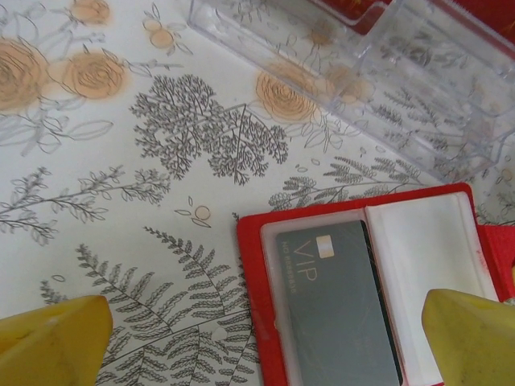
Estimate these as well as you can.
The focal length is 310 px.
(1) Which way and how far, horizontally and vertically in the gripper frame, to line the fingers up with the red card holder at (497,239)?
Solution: Right: 14.7 centimetres and down: 3.9 centimetres.
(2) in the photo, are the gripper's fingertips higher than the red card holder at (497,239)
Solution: No.
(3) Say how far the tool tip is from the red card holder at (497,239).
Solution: 17.9 centimetres.
